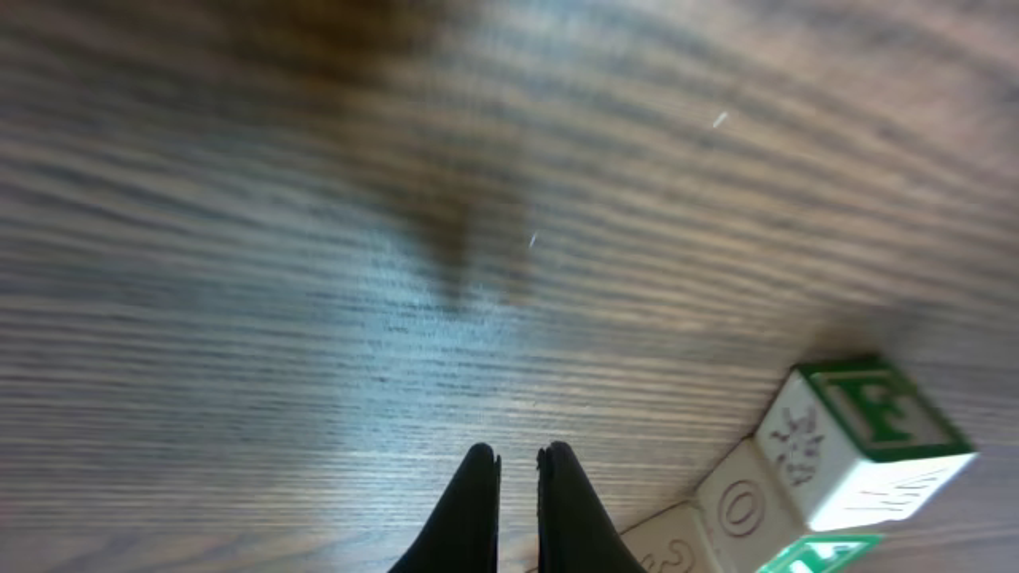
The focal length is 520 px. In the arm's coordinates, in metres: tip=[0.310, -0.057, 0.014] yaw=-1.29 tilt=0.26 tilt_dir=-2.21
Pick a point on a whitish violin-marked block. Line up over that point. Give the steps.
Whitish violin-marked block: pixel (865, 448)
Where the gripper would land: (489, 366)
Error right in the image ≈ 0.083 m
Error up in the image ≈ -0.015 m
Image right, in the arm's axes = (cos(yaw), sin(yaw)) = (cos(-1.29), sin(-1.29)) = (0.277, -0.961)
Image up, in the arm's axes = (-sin(yaw), cos(yaw)) = (0.961, 0.277)
Move = error right × image right + error up × image up = 0.083 × (0.277, -0.961) + (-0.015) × (0.961, 0.277) = (0.009, -0.084) m
Target = tip + move = (0.310, -0.057) + (0.009, -0.084) = (0.319, -0.141) m
Distance to move = √(0.009² + (-0.084)²) = 0.084 m
Lined up before moving (within 0.02 m)? 0.084 ≥ 0.02, so no
